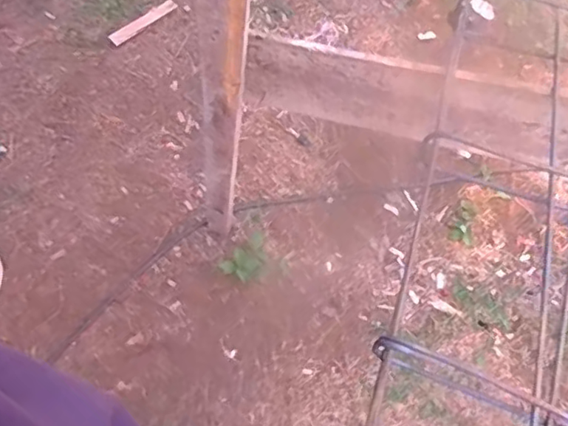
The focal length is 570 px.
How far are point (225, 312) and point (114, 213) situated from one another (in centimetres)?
41.4

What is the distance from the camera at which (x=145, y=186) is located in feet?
5.159

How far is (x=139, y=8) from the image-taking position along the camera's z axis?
181.9 cm

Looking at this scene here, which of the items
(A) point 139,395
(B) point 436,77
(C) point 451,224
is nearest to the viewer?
(B) point 436,77

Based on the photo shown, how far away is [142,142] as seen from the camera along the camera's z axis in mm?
1619

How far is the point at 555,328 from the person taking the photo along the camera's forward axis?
1.449 metres

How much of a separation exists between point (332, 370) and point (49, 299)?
738 millimetres

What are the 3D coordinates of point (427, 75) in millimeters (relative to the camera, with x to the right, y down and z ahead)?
(180, -173, 719)

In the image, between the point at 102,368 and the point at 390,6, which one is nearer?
the point at 102,368

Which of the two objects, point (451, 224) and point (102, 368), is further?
point (451, 224)

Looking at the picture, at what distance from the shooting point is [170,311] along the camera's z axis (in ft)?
4.714

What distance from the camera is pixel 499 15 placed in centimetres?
183.3

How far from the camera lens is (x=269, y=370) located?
1386 mm

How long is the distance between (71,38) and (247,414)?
1257mm

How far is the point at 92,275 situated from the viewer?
57.59 inches

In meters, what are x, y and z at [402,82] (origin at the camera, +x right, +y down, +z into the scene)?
(0.153, -0.170, 0.743)

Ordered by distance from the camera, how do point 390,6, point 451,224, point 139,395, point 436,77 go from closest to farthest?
point 436,77 < point 139,395 < point 451,224 < point 390,6

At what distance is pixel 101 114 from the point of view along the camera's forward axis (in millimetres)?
1649

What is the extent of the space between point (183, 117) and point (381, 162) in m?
0.583

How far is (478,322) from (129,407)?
2.930 feet

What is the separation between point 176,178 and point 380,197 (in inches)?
22.37

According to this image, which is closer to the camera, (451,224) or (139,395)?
(139,395)

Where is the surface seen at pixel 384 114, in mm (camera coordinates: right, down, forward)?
(146, -145, 835)
